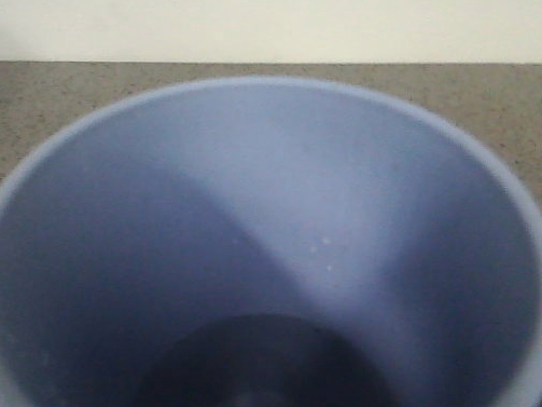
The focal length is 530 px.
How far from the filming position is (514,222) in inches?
3.09

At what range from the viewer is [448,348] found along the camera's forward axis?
9.3 centimetres

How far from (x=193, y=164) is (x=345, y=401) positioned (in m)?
0.066

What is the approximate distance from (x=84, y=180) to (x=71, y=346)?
27mm

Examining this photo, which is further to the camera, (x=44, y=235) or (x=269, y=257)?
(x=269, y=257)

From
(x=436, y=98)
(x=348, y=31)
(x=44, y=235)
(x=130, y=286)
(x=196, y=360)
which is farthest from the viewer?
(x=348, y=31)

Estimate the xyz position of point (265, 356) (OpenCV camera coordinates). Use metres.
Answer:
(-0.001, 0.038, 0.132)

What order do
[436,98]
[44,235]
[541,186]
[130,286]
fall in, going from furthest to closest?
[436,98] → [541,186] → [130,286] → [44,235]

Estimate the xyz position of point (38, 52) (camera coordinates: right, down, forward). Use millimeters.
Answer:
(-172, -111, 387)

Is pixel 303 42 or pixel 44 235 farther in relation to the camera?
pixel 303 42

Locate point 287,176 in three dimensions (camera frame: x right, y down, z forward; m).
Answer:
(0.003, -0.006, 0.112)

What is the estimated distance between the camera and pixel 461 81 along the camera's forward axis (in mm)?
356

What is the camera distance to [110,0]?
0.362m

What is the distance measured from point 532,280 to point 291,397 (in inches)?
3.04

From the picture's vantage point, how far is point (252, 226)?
0.386 feet

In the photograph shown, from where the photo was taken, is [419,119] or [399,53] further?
[399,53]

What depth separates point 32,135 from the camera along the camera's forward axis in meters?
0.305

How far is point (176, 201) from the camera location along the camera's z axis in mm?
107

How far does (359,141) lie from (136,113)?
43 millimetres

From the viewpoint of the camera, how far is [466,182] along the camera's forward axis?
90 mm

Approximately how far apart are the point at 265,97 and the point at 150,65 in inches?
11.69

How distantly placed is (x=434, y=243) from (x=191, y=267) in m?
0.051

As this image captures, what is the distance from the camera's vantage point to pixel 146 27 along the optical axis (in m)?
0.374
